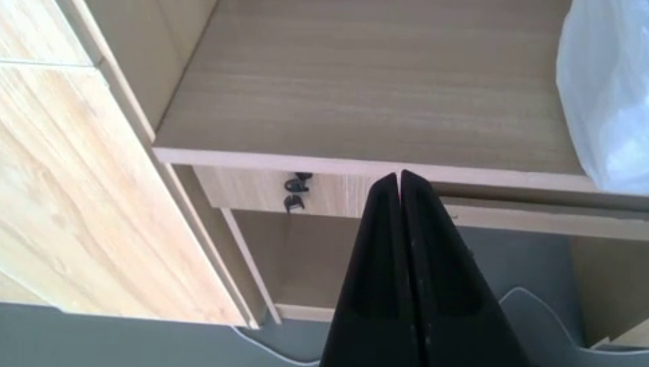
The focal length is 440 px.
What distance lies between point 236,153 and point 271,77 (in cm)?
13.3

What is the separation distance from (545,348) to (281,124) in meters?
0.95

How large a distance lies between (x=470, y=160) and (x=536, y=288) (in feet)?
2.75

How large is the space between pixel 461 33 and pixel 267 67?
29.2 cm

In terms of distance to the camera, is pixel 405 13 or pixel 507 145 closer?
pixel 507 145

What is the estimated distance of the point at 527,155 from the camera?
507 mm

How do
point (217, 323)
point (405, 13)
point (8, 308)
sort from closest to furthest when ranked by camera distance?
1. point (405, 13)
2. point (217, 323)
3. point (8, 308)

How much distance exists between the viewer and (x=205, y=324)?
1182 mm

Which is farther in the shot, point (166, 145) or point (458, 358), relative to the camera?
point (166, 145)

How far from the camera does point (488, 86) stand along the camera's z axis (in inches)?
22.74

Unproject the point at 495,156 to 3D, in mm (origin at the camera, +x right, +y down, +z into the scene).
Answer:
(202, -32, 508)

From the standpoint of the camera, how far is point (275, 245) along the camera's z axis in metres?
1.03

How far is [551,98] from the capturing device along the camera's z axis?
1.834 feet

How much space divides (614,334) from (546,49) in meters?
0.72

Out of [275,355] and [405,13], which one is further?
[275,355]

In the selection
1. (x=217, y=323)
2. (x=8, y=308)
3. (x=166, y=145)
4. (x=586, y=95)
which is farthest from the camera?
(x=8, y=308)

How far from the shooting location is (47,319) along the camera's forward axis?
4.011ft

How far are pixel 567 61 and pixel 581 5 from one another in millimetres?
83

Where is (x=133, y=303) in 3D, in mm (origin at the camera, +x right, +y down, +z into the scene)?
(-427, 269, 1001)

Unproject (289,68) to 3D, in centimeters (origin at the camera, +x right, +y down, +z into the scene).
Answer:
(-4.8, -15.6, 61.6)

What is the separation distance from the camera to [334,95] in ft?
1.91

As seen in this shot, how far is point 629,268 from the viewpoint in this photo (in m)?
0.90

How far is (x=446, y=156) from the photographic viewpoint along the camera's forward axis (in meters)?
0.51
